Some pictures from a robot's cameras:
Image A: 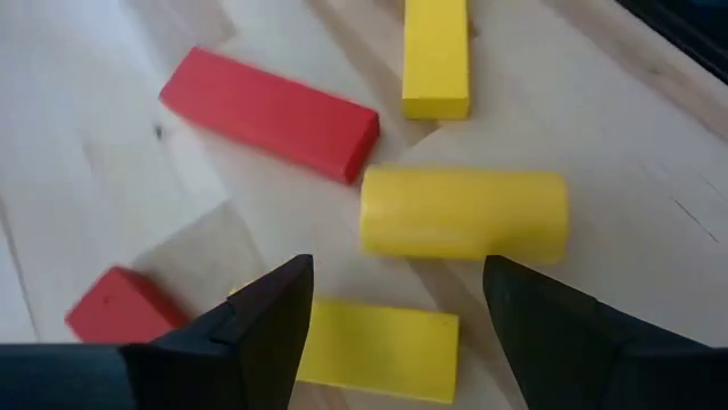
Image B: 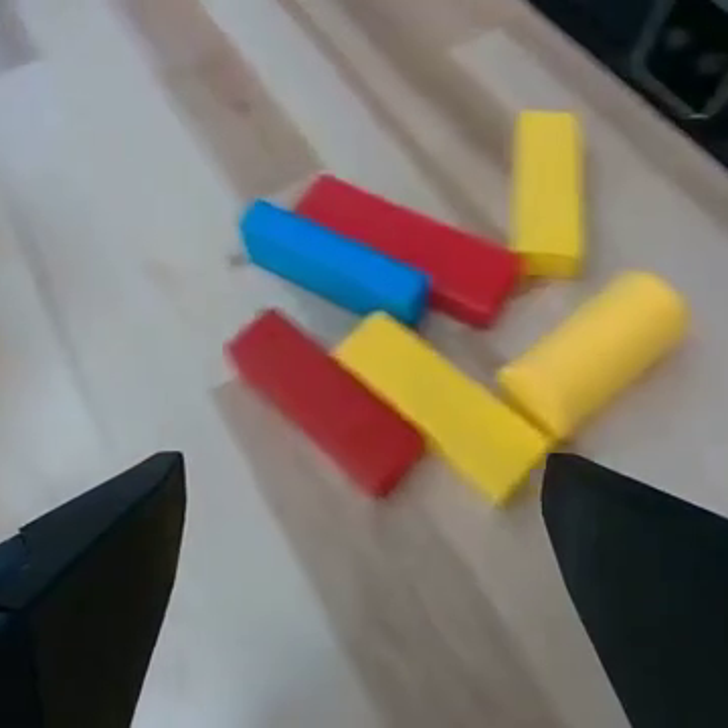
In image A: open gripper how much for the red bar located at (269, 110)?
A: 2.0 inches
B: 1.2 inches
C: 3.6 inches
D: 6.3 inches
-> B
